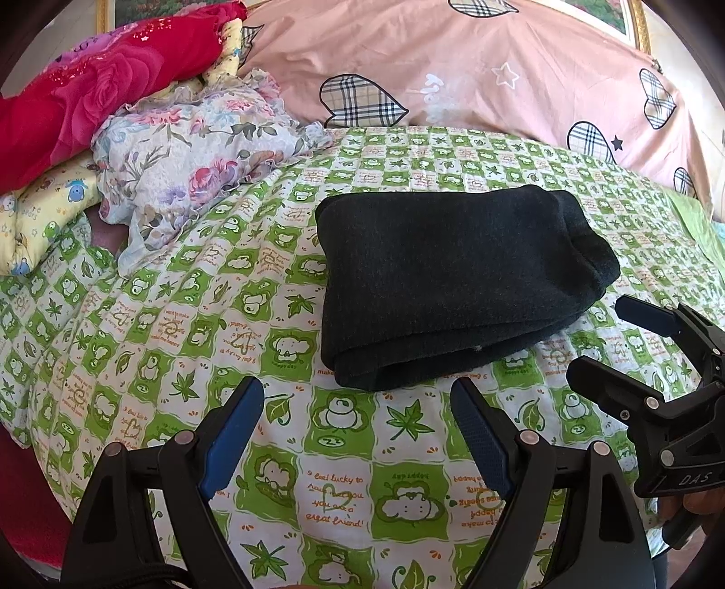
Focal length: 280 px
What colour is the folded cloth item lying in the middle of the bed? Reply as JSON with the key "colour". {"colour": "black"}
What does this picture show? A folded black cloth item lies on a bed with a green and white patterned sheet, with floral bedding piled at the left and dark gripper jaws in the foreground.
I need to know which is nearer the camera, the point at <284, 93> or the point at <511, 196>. The point at <511, 196>.
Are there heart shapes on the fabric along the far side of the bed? Yes, there are.
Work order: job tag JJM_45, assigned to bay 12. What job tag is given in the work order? The job tag is JJM_45.
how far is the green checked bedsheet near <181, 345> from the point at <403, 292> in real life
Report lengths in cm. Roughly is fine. 18 centimeters.
